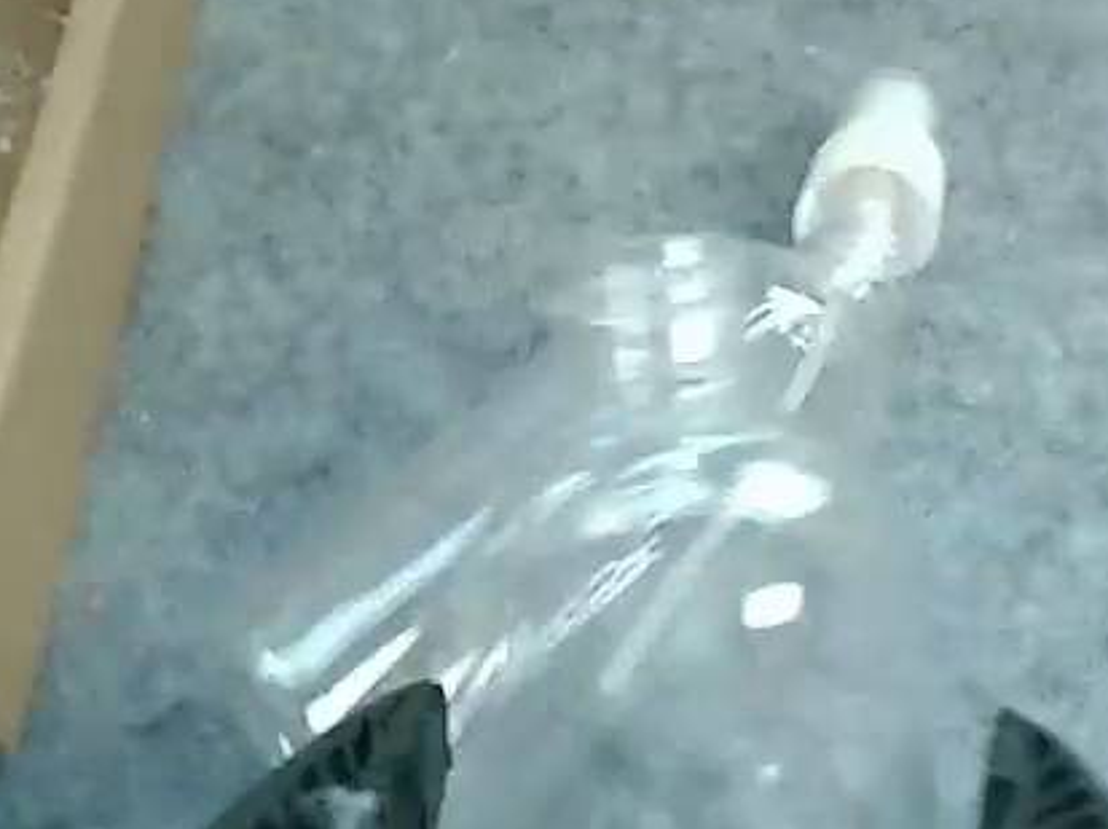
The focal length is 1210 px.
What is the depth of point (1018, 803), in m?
0.11
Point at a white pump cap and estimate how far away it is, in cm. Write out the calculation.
Location: (883, 135)
Edges: (820, 148), (946, 185)
Size in pixels = sqrt((946 - 820)**2 + (185 - 148)**2) = 131 px
Real size ~ 2.2 cm
Distance = focal length * real size / size in pixels = 1210 * 2.2 / 131 = 20.3 cm
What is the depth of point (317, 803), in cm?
10.3
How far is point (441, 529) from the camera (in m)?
0.17
